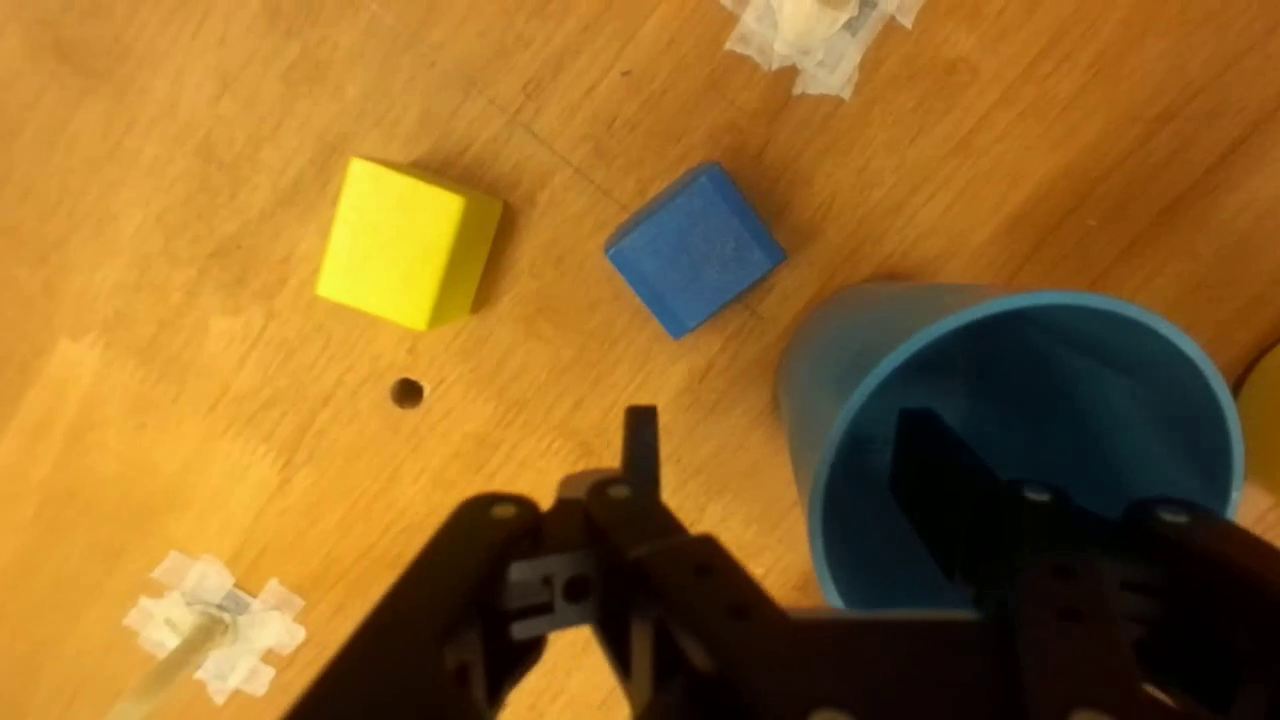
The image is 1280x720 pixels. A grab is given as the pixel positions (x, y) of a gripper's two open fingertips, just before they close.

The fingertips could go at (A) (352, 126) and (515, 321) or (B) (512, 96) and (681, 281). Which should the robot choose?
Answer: A

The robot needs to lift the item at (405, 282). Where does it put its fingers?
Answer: [[320, 202], [522, 273]]

